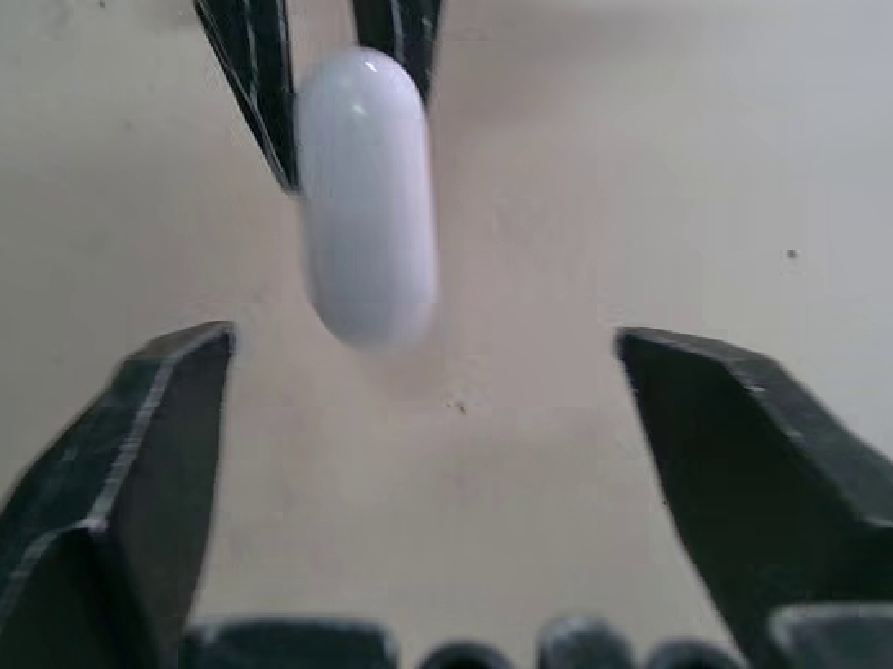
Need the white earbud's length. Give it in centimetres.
5.2 cm
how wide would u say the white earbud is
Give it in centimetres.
2.3 cm
